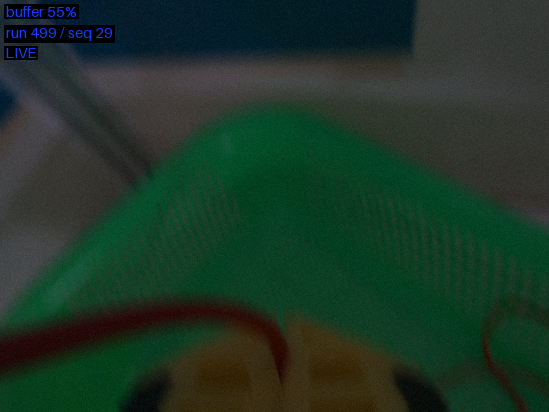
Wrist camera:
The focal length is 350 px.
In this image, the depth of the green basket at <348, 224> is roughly 259 mm.
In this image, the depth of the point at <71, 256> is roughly 222 mm.
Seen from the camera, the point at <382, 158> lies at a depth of 205 mm.
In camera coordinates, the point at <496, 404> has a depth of 205 mm.
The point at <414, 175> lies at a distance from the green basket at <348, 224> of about 75 mm.
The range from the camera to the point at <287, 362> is 68 mm.
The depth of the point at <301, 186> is 269 mm.
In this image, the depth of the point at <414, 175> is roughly 194 mm.
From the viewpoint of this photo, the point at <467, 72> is 201 mm away.
